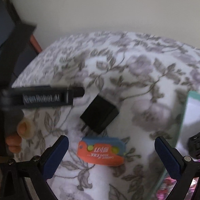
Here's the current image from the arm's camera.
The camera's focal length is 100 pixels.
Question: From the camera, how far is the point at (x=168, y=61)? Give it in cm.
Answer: 19.9

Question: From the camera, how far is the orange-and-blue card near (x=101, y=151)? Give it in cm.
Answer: 13.2

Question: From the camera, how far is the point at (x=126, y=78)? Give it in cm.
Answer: 21.4

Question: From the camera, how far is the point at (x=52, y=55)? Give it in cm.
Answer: 48.1

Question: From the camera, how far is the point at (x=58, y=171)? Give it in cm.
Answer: 15.2

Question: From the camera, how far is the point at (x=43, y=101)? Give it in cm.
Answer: 9.3

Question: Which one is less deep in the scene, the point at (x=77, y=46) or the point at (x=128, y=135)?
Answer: point at (x=128, y=135)

